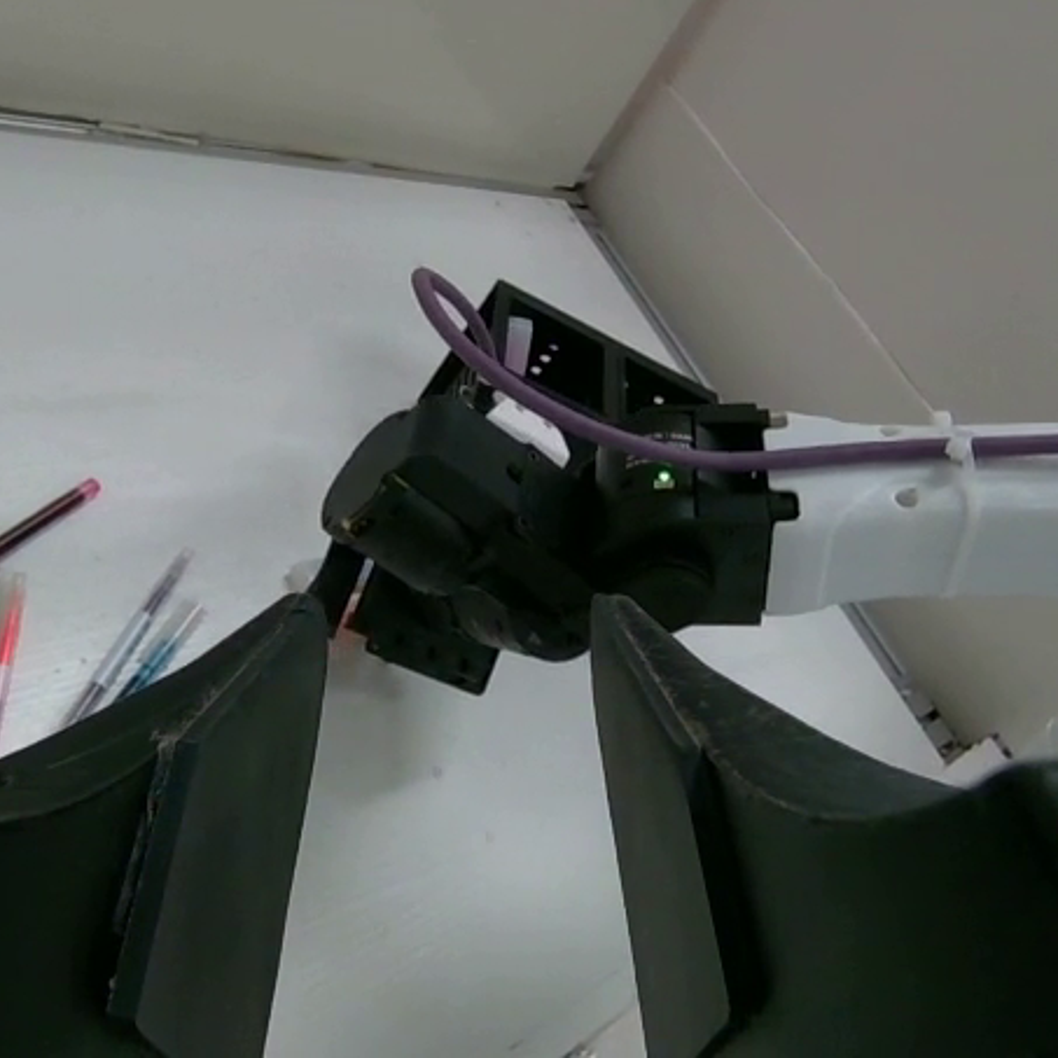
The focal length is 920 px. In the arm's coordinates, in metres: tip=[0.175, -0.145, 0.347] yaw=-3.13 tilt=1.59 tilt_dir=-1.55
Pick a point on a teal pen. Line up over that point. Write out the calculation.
Teal pen: at (188, 615)
Going straight down, the gripper lands at: (94, 1019)
Error right in the image ≈ -0.002 m
Error up in the image ≈ 0.201 m
Image right, in the arm's axes = (cos(yaw), sin(yaw)) = (cos(-3.13), sin(-3.13)) = (-1.000, -0.012)
Image up, in the arm's axes = (-sin(yaw), cos(yaw)) = (0.012, -1.000)
Move = error right × image right + error up × image up = -0.002 × (-1.000, -0.012) + 0.201 × (0.012, -1.000) = (0.004, -0.201) m
Goal = tip + move = (0.175, -0.145) + (0.004, -0.201) = (0.179, -0.346) m
Length of the move = √(0.004² + (-0.201)²) = 0.201 m
Already lined up (within 0.02 m)? 0.201 ≥ 0.02, so no
